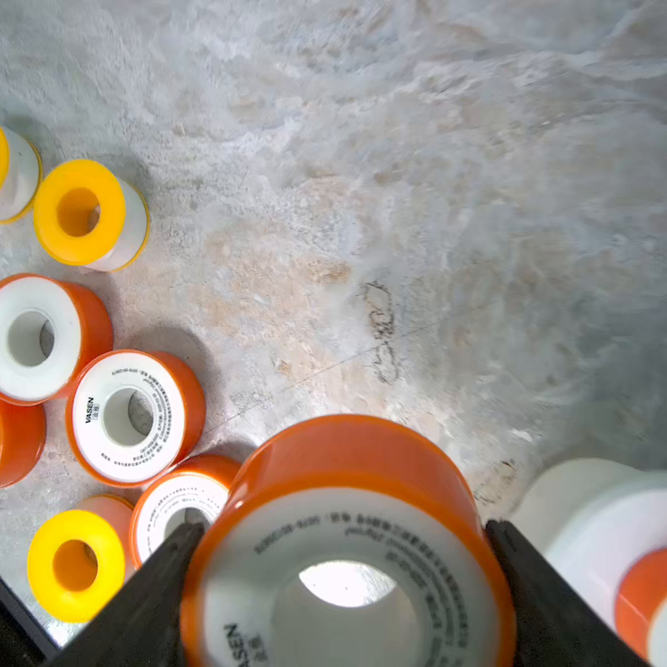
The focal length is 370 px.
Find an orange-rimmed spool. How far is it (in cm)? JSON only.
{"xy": [349, 492], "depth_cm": 6.6}
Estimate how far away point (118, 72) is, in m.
0.239
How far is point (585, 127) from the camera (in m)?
0.215
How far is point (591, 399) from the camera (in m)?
0.210
